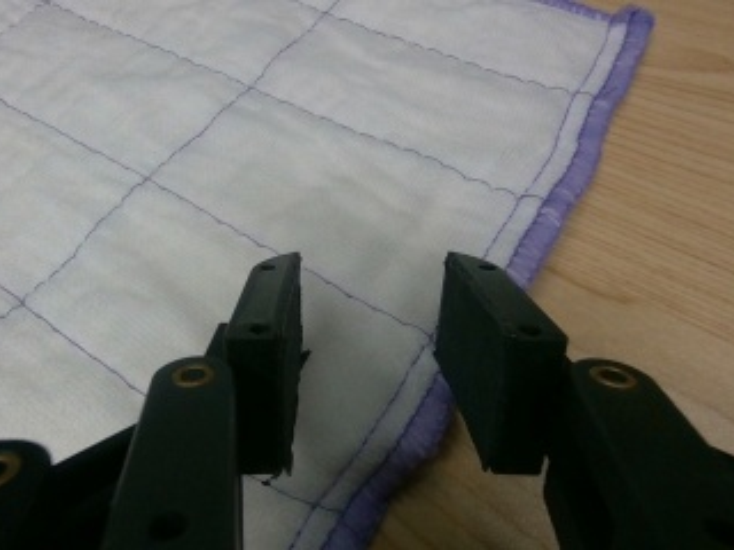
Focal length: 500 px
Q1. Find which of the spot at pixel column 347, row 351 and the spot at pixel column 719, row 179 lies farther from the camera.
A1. The spot at pixel column 719, row 179.

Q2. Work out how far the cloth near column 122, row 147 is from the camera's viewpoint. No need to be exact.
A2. About 14 cm.

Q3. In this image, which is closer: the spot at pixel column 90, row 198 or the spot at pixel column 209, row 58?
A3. The spot at pixel column 90, row 198.

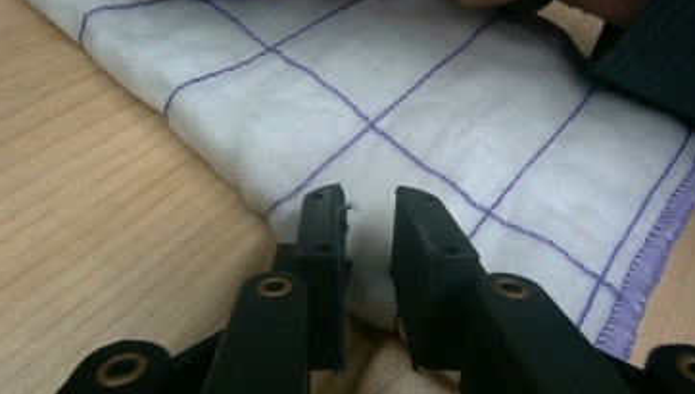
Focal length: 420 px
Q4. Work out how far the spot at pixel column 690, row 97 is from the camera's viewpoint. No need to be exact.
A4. About 15 cm.

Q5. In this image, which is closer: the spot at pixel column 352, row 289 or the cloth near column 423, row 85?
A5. The spot at pixel column 352, row 289.

